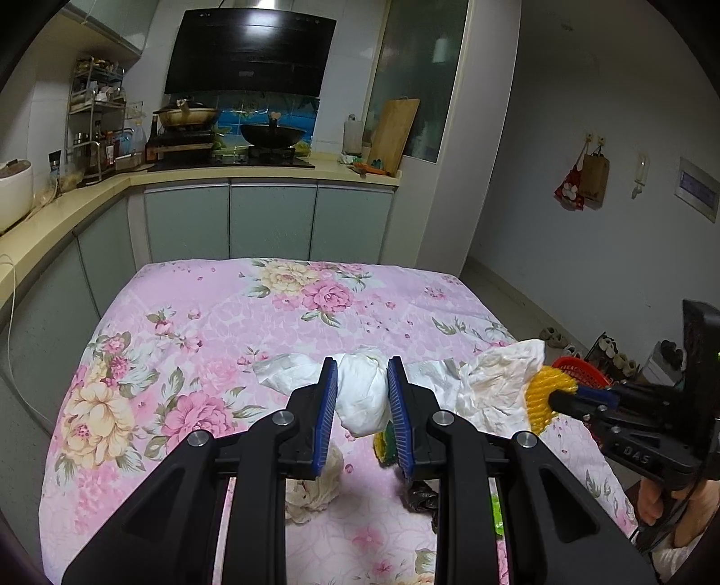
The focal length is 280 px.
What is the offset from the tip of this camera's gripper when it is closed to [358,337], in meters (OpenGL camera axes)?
(0.000, -0.017, -0.238)

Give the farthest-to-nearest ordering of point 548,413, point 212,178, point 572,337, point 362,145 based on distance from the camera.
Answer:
point 572,337 → point 362,145 → point 212,178 → point 548,413

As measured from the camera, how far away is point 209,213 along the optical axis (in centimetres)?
94.5

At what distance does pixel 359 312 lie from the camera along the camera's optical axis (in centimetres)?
41.4

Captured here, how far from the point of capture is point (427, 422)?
7.6 centimetres

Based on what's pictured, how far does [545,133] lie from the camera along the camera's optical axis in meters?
1.570

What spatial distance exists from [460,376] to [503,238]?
2486 mm

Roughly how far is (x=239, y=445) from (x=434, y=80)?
52.10 inches

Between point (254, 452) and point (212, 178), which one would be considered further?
point (212, 178)

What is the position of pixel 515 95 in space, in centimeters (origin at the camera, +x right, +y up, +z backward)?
(139.7, 182.6, -168.7)

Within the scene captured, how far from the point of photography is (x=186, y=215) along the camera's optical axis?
2.965 ft

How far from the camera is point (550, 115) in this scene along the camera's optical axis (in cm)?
146.5

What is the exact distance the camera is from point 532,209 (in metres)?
1.879

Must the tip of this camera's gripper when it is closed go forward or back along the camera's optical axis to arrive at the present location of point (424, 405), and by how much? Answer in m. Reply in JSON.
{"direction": "back", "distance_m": 0.045}

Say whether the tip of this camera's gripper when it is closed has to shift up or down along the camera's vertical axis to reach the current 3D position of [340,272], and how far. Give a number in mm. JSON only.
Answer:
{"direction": "up", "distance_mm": 83}

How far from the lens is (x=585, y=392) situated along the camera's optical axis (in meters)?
0.157

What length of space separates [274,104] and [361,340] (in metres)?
1.502

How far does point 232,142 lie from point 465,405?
5.397ft

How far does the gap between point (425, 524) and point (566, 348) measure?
195.8 centimetres

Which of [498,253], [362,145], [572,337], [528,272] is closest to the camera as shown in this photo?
[362,145]

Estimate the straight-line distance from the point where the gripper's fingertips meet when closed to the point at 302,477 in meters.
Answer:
0.069

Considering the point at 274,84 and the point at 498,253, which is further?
the point at 498,253

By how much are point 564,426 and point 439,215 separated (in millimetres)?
973

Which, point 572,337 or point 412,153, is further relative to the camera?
point 572,337

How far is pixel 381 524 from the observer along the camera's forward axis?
0.171 meters

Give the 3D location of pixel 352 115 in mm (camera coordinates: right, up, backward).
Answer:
(-41, 1118, -1429)

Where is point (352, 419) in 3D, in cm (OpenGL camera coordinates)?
(-0.3, -4.8, -10.5)
